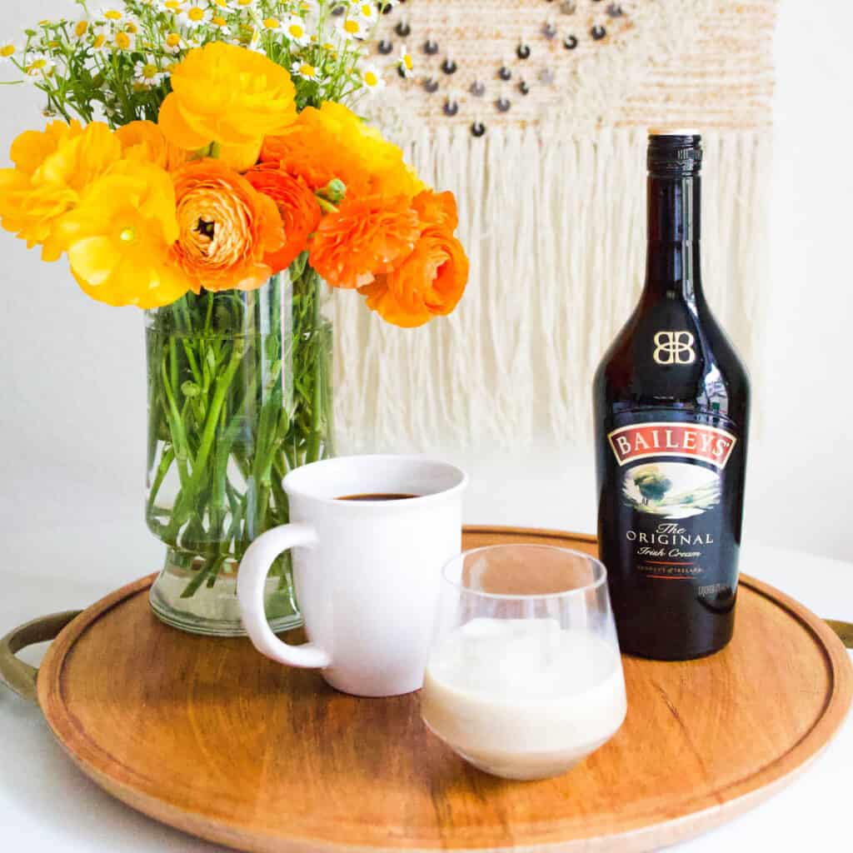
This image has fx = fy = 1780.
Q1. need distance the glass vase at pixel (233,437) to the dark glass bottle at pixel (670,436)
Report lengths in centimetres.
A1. 25.5 centimetres

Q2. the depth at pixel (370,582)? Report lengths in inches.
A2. 37.2 inches

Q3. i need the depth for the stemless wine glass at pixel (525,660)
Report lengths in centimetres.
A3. 85.7 centimetres

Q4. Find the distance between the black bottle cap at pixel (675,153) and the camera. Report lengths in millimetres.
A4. 960 millimetres

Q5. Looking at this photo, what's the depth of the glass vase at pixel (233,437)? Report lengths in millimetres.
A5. 1041 millimetres

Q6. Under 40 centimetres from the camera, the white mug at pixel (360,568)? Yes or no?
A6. no

